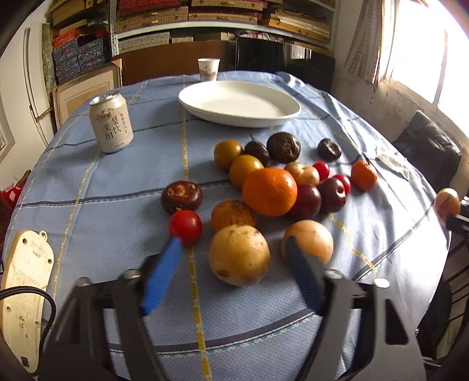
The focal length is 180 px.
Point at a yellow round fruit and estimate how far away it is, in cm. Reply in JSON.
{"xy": [239, 254], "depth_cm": 10.6}
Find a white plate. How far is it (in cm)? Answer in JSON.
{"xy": [239, 103], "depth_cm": 37.8}
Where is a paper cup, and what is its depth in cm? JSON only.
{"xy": [208, 69], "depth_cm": 47.2}
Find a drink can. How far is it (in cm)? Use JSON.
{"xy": [110, 122], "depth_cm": 20.3}
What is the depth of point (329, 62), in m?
1.141
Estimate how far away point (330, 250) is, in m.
0.126
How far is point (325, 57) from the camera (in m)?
1.106
